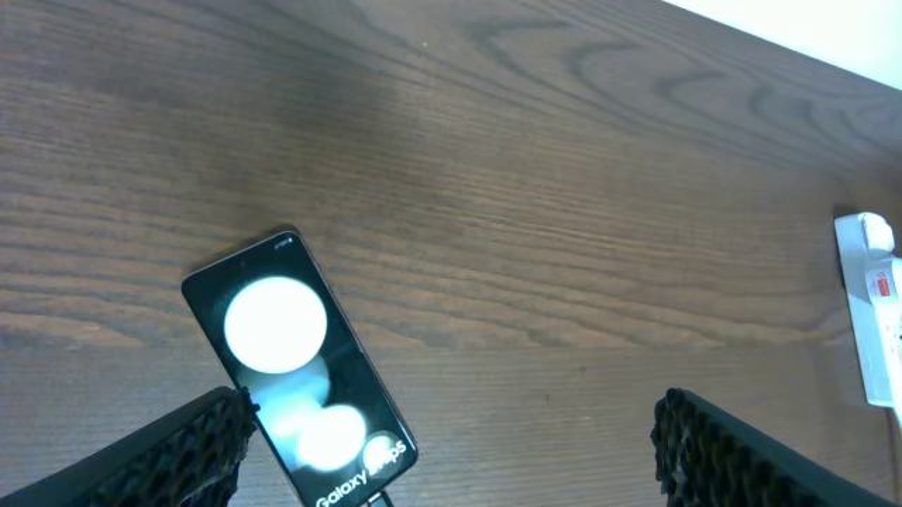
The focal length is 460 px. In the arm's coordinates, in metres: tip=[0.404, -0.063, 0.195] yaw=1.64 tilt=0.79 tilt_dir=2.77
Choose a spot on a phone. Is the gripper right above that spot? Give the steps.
Phone: pixel (258, 296)
Going straight down, the gripper lands at: (320, 383)
Offset right in the picture ≈ -0.039 m
Offset up in the picture ≈ 0.049 m
Picture right, in the arm's axes = (cos(yaw), sin(yaw)) = (cos(1.64), sin(1.64)) = (-0.069, 0.998)
Picture up, in the arm's axes = (-sin(yaw), cos(yaw)) = (-0.998, -0.069)
Move = offset right × picture right + offset up × picture up = -0.039 × (-0.069, 0.998) + 0.049 × (-0.998, -0.069) = (-0.046, -0.042) m
Goal = tip + move = (0.404, -0.063) + (-0.046, -0.042) = (0.358, -0.105) m
Distance to move = √((-0.046)² + (-0.042)²) = 0.062 m
Lined up (within 0.02 m)? 0.062 ≥ 0.02, so no
